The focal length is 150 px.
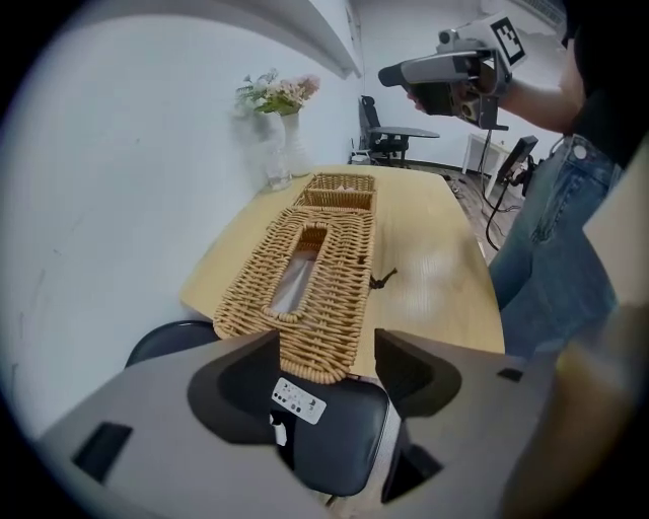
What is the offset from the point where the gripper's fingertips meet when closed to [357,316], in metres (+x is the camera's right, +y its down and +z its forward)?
(0.016, -0.007, 0.005)

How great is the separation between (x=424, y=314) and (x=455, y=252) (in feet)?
0.502

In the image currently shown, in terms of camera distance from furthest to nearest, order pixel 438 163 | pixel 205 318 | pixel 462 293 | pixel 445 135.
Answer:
pixel 438 163 > pixel 445 135 > pixel 205 318 > pixel 462 293

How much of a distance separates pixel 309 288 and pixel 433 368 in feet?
0.355

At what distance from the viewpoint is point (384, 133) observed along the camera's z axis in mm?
1224

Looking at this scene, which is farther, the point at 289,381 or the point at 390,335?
the point at 289,381

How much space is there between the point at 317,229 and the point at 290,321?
0.107 m

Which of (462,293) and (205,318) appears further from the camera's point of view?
(205,318)

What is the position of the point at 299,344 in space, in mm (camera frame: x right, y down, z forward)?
(-21, 67, 108)

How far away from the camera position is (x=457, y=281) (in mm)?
211

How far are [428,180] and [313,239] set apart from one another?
47.0 centimetres

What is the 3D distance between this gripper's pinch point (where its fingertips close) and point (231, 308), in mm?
103

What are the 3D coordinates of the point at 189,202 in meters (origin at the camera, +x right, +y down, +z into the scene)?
(-0.299, -0.120, 0.255)

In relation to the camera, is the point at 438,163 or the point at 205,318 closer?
the point at 205,318

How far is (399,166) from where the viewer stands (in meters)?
2.122

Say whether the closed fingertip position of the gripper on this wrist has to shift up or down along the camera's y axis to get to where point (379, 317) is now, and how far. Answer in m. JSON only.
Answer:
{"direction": "down", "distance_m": 0.030}

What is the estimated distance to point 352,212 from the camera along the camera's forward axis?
186 mm

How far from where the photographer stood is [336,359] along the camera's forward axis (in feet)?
0.328

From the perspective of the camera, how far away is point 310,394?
36.1cm

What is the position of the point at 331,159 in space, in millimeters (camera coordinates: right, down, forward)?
(35, -813, 1141)

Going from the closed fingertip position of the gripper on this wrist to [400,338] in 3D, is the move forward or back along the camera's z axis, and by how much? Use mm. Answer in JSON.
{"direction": "back", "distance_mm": 40}

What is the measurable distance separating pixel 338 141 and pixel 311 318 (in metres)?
1.586

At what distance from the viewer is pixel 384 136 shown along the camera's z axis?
2011 mm

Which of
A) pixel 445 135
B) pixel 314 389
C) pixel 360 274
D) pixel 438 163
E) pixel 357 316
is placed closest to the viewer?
pixel 357 316

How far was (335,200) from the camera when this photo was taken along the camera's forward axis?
9.94 inches

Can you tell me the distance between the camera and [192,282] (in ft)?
0.872

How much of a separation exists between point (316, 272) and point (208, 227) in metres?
0.336
